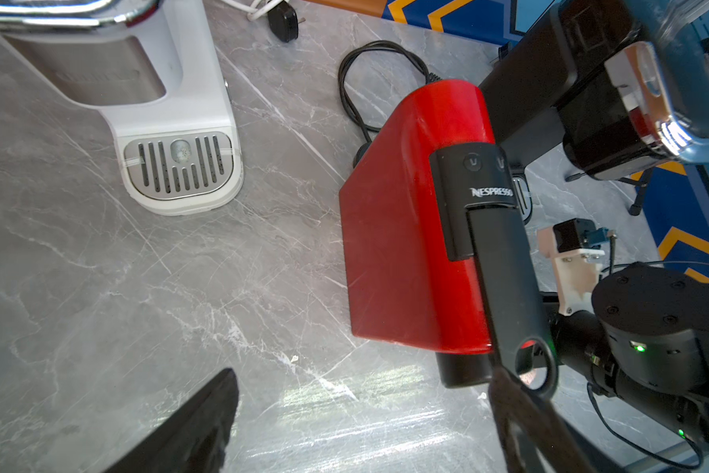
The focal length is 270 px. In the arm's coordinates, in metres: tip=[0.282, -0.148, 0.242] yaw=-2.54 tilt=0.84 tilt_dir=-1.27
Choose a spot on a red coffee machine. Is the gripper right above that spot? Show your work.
Red coffee machine: pixel (444, 293)
Spot straight below the gripper: (303, 342)
Error right in the image ~ 0.065 m
Error up in the image ~ 0.035 m
Image right, in the arm's axes = (cos(yaw), sin(yaw)) = (cos(-2.54), sin(-2.54)) = (-0.824, -0.566)
Image up, in the arm's axes = (-sin(yaw), cos(yaw)) = (0.566, -0.824)
Move = error right * image right + error up * image up = 0.065 * (-0.824, -0.566) + 0.035 * (0.566, -0.824) = (-0.034, -0.066) m
New position = tip + move = (0.282, -0.148) + (-0.034, -0.066) = (0.248, -0.214) m
Length of the move = sqrt((-0.034)**2 + (-0.066)**2) = 0.074 m
Lined up (within 0.02 m)? 0.074 >= 0.02, so no
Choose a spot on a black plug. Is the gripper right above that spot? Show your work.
Black plug: pixel (283, 17)
Spot straight below the gripper: (303, 342)
Error right in the image ~ -0.058 m
Error up in the image ~ 0.394 m
Image right, in the arm's axes = (cos(yaw), sin(yaw)) = (cos(-2.54), sin(-2.54)) = (-0.824, -0.566)
Image up, in the arm's axes = (-sin(yaw), cos(yaw)) = (0.566, -0.824)
Move = error right * image right + error up * image up = -0.058 * (-0.824, -0.566) + 0.394 * (0.566, -0.824) = (0.271, -0.292) m
New position = tip + move = (0.282, -0.148) + (0.271, -0.292) = (0.553, -0.440) m
Length of the move = sqrt(0.271**2 + (-0.292)**2) = 0.398 m
Lined up (within 0.02 m)? 0.398 >= 0.02, so no
